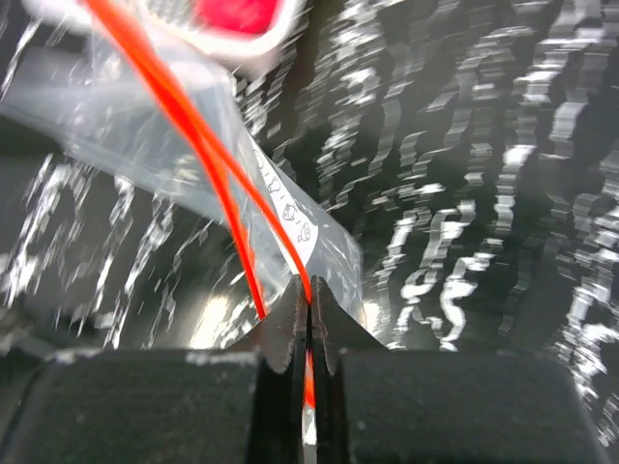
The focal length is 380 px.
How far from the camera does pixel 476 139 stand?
1.342 ft

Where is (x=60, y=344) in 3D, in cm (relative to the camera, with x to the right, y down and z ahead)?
(-27.7, 11.9, 41.1)

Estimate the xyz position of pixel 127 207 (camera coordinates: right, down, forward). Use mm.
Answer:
(-212, -33, 428)

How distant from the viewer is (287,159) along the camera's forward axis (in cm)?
42.2

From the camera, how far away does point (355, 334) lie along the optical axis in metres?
0.089

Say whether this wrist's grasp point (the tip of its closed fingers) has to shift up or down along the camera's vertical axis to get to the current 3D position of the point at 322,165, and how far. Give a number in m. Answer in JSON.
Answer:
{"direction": "up", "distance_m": 0.097}

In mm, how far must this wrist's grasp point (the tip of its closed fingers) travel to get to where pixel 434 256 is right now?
276

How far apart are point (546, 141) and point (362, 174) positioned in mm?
201

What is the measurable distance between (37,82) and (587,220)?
0.653 m

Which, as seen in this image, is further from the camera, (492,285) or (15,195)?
(15,195)

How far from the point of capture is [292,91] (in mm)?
434

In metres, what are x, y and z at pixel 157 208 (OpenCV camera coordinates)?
(-0.176, -0.031, 0.425)

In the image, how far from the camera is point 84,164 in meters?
0.441

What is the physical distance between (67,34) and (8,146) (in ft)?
1.355

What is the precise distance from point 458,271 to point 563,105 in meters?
0.216

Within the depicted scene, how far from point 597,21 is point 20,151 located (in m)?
0.552

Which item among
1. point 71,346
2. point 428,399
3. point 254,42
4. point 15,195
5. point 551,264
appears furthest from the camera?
point 15,195

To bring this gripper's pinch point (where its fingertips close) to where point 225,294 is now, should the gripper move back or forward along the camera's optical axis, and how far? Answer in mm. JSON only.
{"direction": "forward", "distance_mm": 256}

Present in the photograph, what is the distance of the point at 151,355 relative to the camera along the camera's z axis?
3.4 centimetres

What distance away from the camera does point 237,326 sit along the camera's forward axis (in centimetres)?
39.9

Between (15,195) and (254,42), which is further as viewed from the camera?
(15,195)

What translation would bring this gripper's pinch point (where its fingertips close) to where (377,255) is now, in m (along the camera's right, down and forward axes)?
(0.069, 0.001, 0.249)

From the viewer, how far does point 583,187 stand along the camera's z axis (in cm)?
39.2

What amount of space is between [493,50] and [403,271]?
10.65 inches

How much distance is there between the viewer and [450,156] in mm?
409

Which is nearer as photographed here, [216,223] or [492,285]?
[492,285]

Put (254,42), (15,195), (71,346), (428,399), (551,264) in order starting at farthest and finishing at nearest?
1. (15,195)
2. (71,346)
3. (551,264)
4. (254,42)
5. (428,399)
